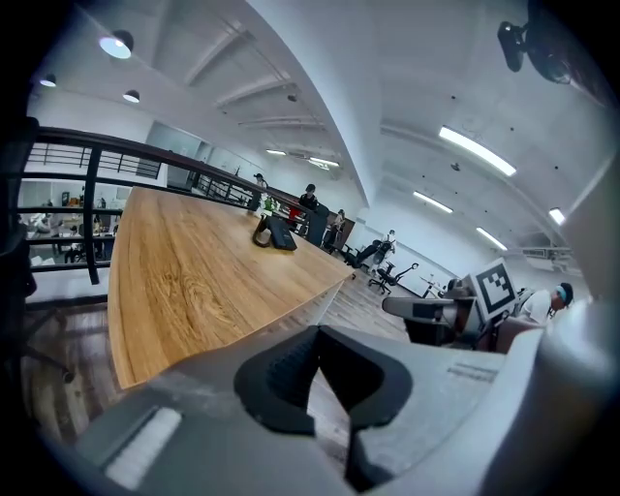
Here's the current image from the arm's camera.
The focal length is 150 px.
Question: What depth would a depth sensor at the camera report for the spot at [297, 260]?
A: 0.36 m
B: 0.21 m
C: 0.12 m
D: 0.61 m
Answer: D: 0.61 m

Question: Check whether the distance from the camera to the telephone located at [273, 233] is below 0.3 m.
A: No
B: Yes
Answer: A: No

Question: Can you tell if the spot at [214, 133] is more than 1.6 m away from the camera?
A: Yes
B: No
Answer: A: Yes

